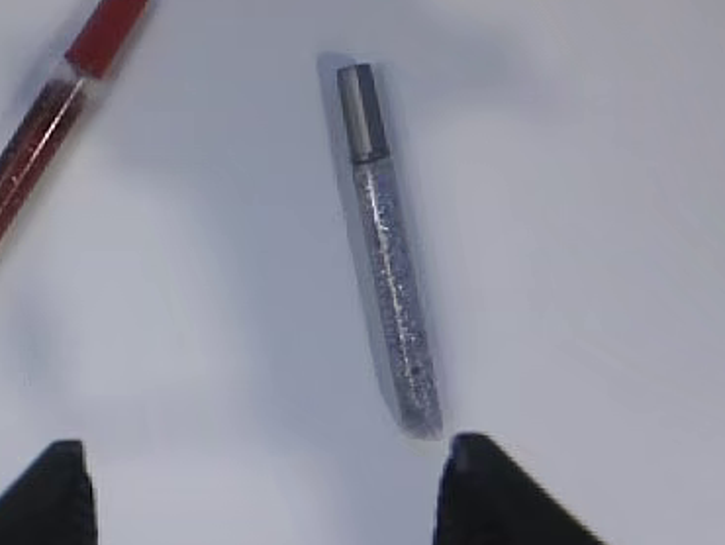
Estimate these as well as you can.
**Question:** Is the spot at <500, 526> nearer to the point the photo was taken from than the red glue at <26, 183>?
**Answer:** Yes.

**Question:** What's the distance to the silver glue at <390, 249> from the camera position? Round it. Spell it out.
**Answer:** Thirty-three centimetres.

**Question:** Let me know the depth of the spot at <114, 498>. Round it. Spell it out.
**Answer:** Thirty-three centimetres.

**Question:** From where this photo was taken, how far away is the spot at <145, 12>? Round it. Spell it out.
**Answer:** Thirty-two centimetres.

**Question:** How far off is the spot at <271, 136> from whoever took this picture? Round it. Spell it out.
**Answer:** Thirty-three centimetres.

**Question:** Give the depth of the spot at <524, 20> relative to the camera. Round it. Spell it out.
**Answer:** Thirty-four centimetres.

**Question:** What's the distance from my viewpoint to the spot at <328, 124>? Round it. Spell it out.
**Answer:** Thirty-three centimetres.

